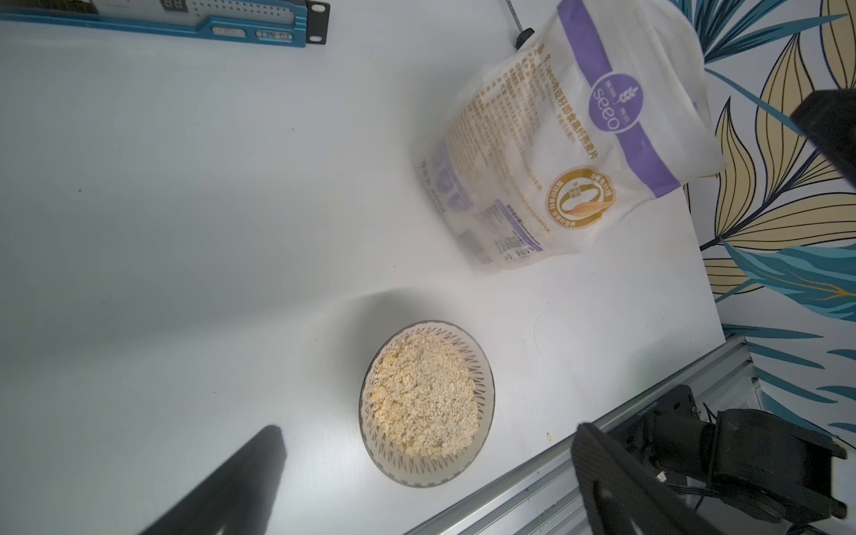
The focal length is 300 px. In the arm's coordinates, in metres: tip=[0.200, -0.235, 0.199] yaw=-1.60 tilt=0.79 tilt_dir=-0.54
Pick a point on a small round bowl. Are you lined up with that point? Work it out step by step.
Small round bowl: at (414, 471)
Where the gripper would land if it went straight down: (332, 369)
Offset right in the image ~ 0.056 m
Offset up in the image ~ -0.067 m
Image right, in the arm's axes = (cos(yaw), sin(yaw)) = (cos(-1.60), sin(-1.60)) = (-0.029, -1.000)
Image up, in the arm's axes = (-sin(yaw), cos(yaw)) = (1.000, -0.029)
Move = offset right * image right + offset up * image up = 0.056 * (-0.029, -1.000) + (-0.067) * (1.000, -0.029) = (-0.069, -0.054) m
Goal = tip + move = (0.200, -0.235) + (-0.069, -0.054) = (0.131, -0.289) m
Distance to move = sqrt((-0.069)**2 + (-0.054)**2) = 0.088 m
Lined up (within 0.02 m)? 0.088 >= 0.02, so no
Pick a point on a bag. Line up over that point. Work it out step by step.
Bag: at (578, 132)
Where the gripper would land if it went straight down: (332, 369)
Offset right in the image ~ 0.117 m
Offset up in the image ~ 0.145 m
Image right, in the arm's axes = (cos(yaw), sin(yaw)) = (cos(-1.60), sin(-1.60)) = (-0.029, -1.000)
Image up, in the arm's axes = (-sin(yaw), cos(yaw)) = (1.000, -0.029)
Move = offset right * image right + offset up * image up = 0.117 * (-0.029, -1.000) + 0.145 * (1.000, -0.029) = (0.142, -0.121) m
Goal = tip + move = (0.200, -0.235) + (0.142, -0.121) = (0.342, -0.356) m
Distance to move = sqrt(0.142**2 + (-0.121)**2) = 0.187 m
Lined up already (within 0.02 m)? 0.187 >= 0.02, so no
